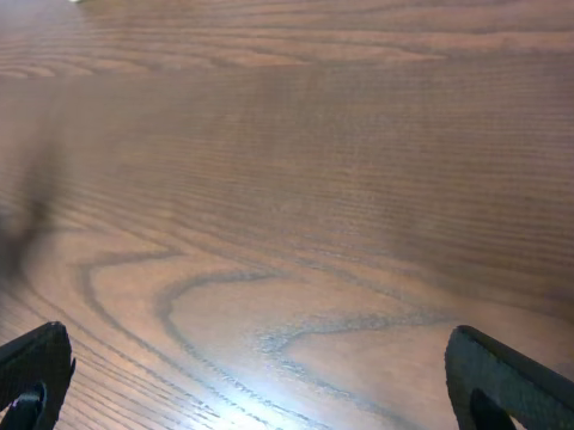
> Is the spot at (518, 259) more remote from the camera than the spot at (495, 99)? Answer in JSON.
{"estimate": false}
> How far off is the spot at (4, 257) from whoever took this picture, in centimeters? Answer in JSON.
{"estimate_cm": 37.2}
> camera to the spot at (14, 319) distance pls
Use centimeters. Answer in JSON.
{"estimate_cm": 33.6}
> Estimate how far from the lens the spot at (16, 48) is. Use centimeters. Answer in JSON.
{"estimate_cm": 52.0}
